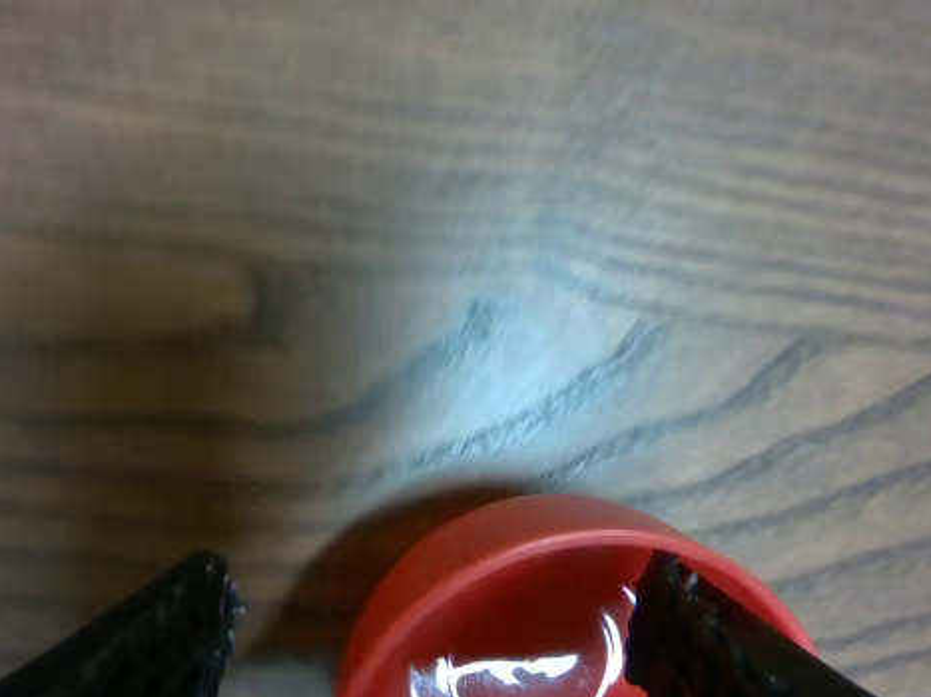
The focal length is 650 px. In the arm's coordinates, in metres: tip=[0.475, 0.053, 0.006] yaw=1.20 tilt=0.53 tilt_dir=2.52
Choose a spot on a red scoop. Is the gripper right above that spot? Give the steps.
Red scoop: pixel (553, 568)
Where the gripper would land: (439, 589)
Error right in the image ≈ 0.019 m
Error up in the image ≈ 0.001 m
Image right, in the arm's axes = (cos(yaw), sin(yaw)) = (cos(1.20), sin(1.20)) = (0.362, 0.932)
Image up, in the arm's axes = (-sin(yaw), cos(yaw)) = (-0.932, 0.362)
Move = error right × image right + error up × image up = 0.019 × (0.362, 0.932) + 0.001 × (-0.932, 0.362) = (0.006, 0.018) m
Target = tip + move = (0.475, 0.053) + (0.006, 0.018) = (0.481, 0.071) m
Distance to move = √(0.006² + 0.018²) = 0.019 m
Lined up (within 0.02 m)? 0.019 < 0.02, so yes
